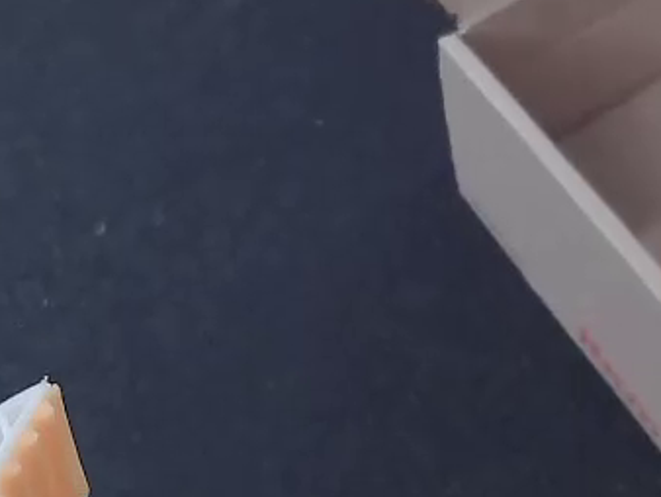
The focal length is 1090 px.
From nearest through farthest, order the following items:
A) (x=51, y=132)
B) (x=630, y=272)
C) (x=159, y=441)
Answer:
1. (x=630, y=272)
2. (x=159, y=441)
3. (x=51, y=132)

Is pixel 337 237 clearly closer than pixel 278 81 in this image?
Yes

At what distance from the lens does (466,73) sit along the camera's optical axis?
0.296 meters

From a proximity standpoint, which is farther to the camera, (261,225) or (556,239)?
(261,225)

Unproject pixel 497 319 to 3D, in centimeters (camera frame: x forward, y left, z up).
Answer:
(36.2, -5.6, -2.4)

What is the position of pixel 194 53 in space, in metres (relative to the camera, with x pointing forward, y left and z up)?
(0.439, 0.058, 0.080)

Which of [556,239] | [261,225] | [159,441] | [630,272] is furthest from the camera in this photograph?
[261,225]

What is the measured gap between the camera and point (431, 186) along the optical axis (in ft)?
1.282

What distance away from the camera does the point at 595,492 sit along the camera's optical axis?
32.8 centimetres

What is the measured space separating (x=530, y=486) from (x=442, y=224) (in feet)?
0.330

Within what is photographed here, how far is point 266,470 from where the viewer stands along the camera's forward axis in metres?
0.349

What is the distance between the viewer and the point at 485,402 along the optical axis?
1.145 feet

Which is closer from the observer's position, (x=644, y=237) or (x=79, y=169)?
(x=644, y=237)

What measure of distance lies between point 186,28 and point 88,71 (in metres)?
0.046

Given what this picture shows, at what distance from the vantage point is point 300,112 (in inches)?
16.37

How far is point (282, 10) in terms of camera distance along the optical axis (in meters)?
0.442

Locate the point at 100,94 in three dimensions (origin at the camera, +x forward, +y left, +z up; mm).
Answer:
(436, 98, 63)

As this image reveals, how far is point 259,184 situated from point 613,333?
0.150 metres

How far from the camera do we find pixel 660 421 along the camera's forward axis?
316 mm

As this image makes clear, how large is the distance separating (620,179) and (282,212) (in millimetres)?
123

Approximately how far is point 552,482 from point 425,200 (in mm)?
113

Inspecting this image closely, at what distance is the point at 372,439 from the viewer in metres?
0.349

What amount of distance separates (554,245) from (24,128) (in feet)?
0.772
